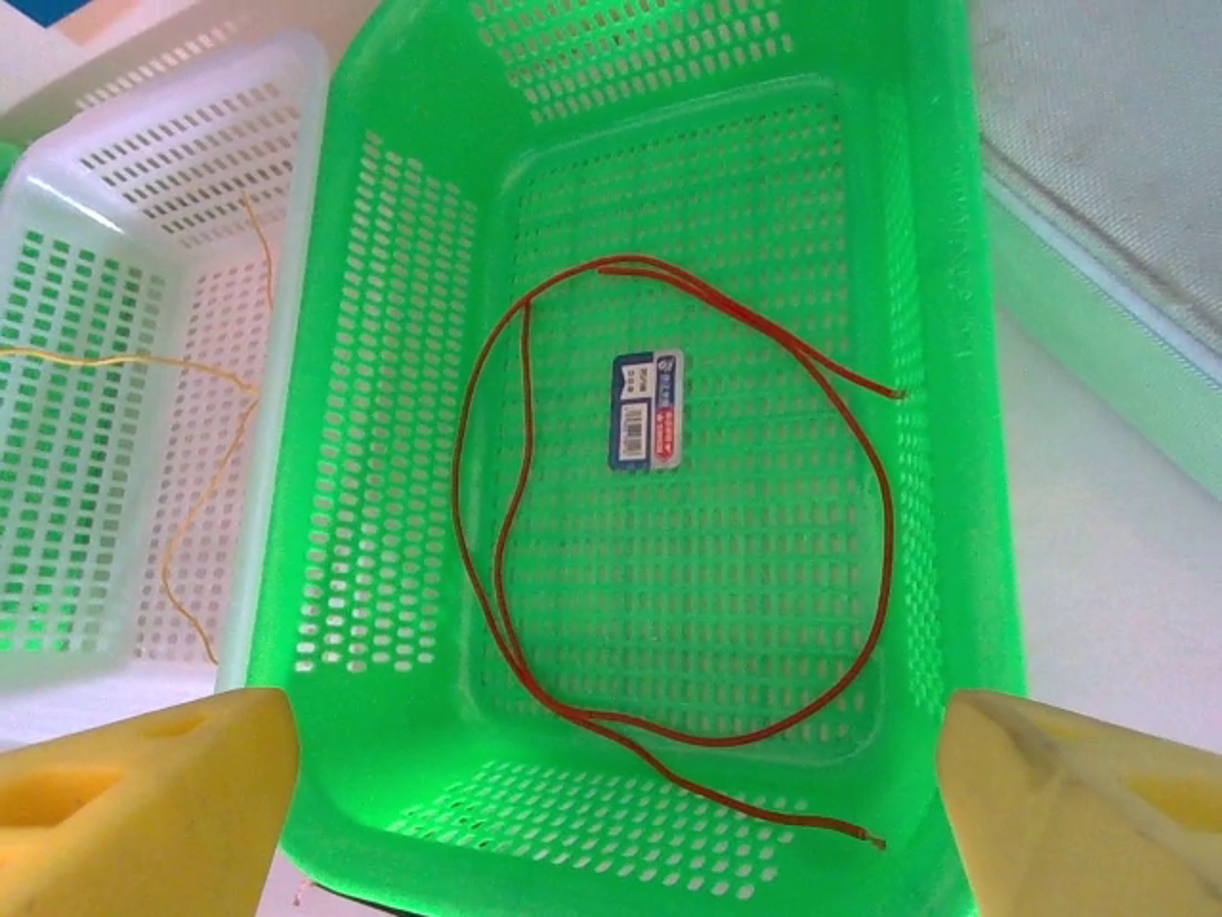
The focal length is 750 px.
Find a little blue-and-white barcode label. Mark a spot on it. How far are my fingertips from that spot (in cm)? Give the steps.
Where the fingertips would meet: at (618, 726), depth ≈ 9.4 cm
Little blue-and-white barcode label: at (646, 381), depth ≈ 34.1 cm
Ahead = object depth - fingertip depth = 34.1 - 9.4 = 24.7 cm
Right of the fingertips ≈ 1.6 cm
Down from the fingertips ≈ -6.9 cm
Total distance = √(ahead² + right² + down²) = √(24.7² + 1.6² + (-6.9)²) = 25.7 cm
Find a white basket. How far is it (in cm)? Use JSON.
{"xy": [128, 243], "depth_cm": 48.7}
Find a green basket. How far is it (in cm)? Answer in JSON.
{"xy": [778, 148], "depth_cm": 34.0}
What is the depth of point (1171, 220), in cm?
19.3
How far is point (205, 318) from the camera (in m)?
0.496
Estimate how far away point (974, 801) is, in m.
0.087
